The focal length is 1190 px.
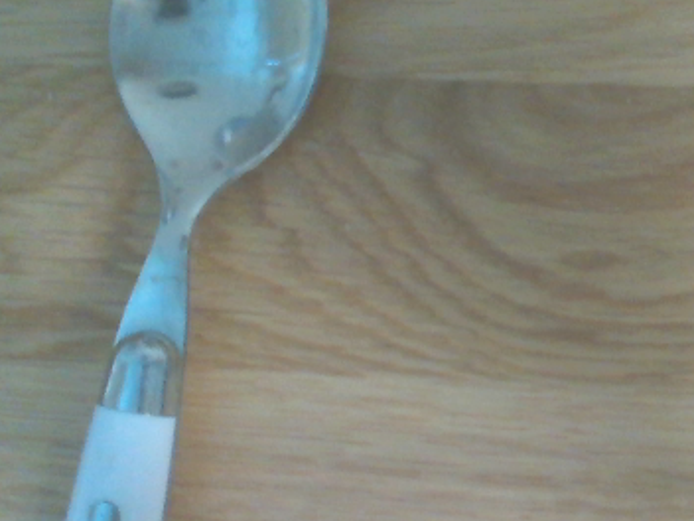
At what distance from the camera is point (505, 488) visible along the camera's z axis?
0.197m

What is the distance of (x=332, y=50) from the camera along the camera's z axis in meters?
0.207

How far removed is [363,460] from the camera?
200mm

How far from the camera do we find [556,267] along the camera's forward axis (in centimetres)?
19.9

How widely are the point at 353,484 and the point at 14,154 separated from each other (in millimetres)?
80

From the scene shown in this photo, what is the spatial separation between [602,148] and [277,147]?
55mm

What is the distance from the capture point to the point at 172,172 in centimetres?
19.8

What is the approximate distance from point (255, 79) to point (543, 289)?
0.058 m

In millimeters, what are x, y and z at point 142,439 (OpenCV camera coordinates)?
(-32, 28, 189)

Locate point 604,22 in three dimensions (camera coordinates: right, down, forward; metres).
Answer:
(0.044, -0.040, 0.202)

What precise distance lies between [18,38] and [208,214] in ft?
0.145

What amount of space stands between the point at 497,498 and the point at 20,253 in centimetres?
9.1

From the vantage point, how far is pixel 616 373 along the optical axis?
0.644 feet

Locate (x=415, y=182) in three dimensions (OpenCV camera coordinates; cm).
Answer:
(1.2, -1.3, 20.3)

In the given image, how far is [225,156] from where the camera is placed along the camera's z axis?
7.76 inches

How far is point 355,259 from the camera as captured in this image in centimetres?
20.3

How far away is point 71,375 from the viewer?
20.7 cm
